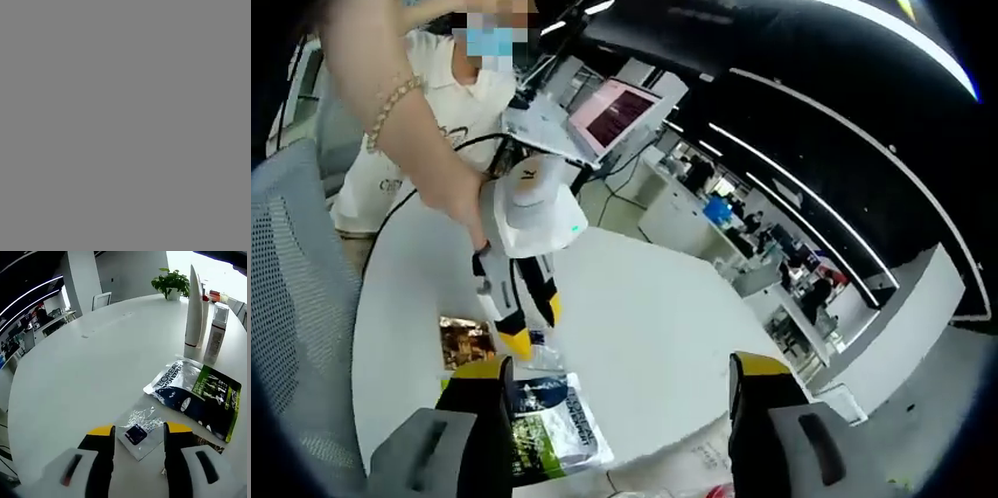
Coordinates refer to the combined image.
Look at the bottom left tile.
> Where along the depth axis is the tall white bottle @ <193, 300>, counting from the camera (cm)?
Roughly 11.1cm from the viewpoint.
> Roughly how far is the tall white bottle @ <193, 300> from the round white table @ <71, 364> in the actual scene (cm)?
Just about 30.8cm.
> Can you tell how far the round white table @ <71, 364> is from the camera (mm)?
Somewhere near 273mm.
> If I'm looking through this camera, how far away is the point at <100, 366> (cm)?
Roughly 23.4cm.
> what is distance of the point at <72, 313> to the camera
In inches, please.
Looks like 75.1in.
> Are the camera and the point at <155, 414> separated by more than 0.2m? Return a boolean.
false
